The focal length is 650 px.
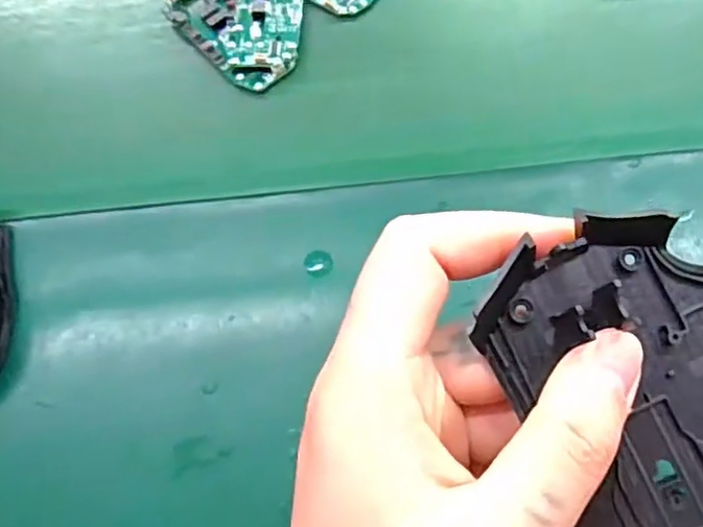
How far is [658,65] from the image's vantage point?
37.9cm

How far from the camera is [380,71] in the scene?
0.42 meters

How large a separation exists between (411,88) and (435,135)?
35 millimetres

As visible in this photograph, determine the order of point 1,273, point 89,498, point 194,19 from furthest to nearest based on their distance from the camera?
point 194,19 → point 1,273 → point 89,498

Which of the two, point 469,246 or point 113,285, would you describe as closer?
point 469,246

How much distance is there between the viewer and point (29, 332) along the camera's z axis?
0.38 meters

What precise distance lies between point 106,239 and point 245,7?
16.6 centimetres

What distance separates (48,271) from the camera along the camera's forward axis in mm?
389

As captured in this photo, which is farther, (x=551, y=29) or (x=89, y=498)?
(x=551, y=29)

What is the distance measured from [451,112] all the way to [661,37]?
5.66 inches

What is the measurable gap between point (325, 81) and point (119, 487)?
25.1cm

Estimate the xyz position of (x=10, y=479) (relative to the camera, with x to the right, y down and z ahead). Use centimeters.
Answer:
(-15.9, 10.2, 35.5)

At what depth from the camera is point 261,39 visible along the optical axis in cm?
41.0

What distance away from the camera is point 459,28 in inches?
16.35

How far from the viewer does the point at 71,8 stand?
0.46 m

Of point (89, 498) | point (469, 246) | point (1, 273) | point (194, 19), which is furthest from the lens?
point (194, 19)

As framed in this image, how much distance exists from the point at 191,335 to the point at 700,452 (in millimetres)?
272

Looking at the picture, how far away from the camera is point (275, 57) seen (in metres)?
0.40

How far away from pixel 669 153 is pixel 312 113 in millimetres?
218

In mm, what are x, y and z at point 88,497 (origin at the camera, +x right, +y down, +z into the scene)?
(-123, 111, 350)

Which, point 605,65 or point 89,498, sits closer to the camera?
point 89,498

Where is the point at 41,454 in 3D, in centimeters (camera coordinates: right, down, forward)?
(-14.7, 9.1, 35.6)

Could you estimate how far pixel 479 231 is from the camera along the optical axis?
0.507 feet
